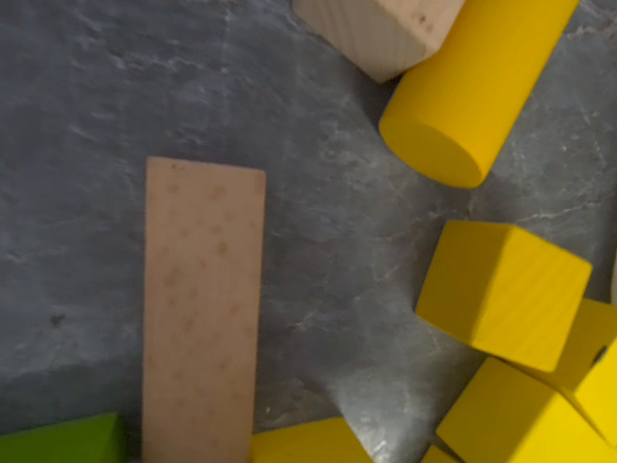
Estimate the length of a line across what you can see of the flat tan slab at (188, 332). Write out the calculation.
Real size ≈ 2.5 cm
Opposite edges: (143, 332), (258, 334)
Size in pixels = √((258 − 143)² + (334 − 332)²) = 115 px
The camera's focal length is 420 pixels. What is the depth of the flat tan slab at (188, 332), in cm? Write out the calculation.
Depth = focal length × real size / size in pixels = 420 × 2.5 / 115 = 9.1 cm
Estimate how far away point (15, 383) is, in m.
0.096
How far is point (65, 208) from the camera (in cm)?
9.4
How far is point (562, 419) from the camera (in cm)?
11.5
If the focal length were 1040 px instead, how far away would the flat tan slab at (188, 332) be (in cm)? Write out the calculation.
Depth = focal length × real size / size in pixels = 1040 × 2.5 / 115 = 22.6 cm
